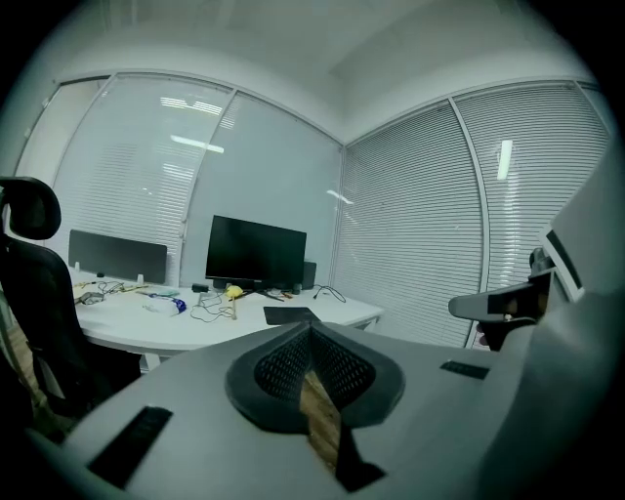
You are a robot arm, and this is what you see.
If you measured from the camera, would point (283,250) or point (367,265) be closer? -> Point (283,250) is nearer.
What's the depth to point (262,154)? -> Maybe 39.7 in.
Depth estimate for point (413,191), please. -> Somewhere near 35.9 in.
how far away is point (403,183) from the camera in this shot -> I'd estimate 38.3 in.
